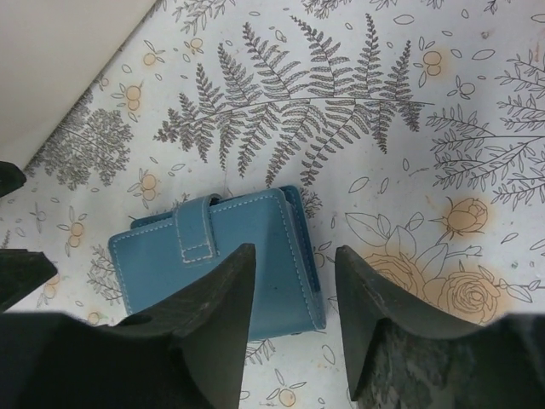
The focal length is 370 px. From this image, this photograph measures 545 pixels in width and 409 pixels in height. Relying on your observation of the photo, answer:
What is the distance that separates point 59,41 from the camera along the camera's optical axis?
0.22m

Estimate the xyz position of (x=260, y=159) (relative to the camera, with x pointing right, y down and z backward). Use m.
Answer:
(-0.007, -0.026, -0.212)

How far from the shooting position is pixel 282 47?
21.4cm

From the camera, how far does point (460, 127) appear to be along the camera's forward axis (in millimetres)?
180

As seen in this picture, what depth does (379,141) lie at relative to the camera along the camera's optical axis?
0.19 m

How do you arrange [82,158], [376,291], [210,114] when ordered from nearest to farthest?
1. [376,291]
2. [210,114]
3. [82,158]

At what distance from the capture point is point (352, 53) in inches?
7.89

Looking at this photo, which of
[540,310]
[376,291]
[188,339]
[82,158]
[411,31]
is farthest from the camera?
[82,158]

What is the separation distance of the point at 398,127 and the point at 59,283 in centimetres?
23.4

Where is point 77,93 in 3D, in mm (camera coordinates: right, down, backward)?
(-128, -73, -250)

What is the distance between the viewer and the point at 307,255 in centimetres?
19.4

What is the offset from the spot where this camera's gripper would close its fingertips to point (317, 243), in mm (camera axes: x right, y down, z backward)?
(15, 1, -49)

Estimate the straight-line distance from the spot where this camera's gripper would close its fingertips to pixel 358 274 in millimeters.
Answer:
47

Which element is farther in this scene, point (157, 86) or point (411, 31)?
point (157, 86)

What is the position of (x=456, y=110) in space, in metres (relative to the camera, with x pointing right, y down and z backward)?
(0.094, -0.048, -0.181)

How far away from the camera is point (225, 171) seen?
0.717 ft

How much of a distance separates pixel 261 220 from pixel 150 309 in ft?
0.33

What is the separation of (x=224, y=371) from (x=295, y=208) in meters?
0.12

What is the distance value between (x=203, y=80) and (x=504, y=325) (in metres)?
0.22

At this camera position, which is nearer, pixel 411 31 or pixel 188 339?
pixel 188 339

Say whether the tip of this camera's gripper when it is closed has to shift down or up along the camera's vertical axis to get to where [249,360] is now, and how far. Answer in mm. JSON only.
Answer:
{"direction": "down", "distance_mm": 67}

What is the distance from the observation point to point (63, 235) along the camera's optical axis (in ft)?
0.82

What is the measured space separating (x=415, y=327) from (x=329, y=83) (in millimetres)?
163

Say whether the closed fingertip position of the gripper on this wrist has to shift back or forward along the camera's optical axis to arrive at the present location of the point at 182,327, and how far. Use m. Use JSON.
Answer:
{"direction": "back", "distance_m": 0.080}

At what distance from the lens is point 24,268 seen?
13.9cm

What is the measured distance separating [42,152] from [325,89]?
0.20m
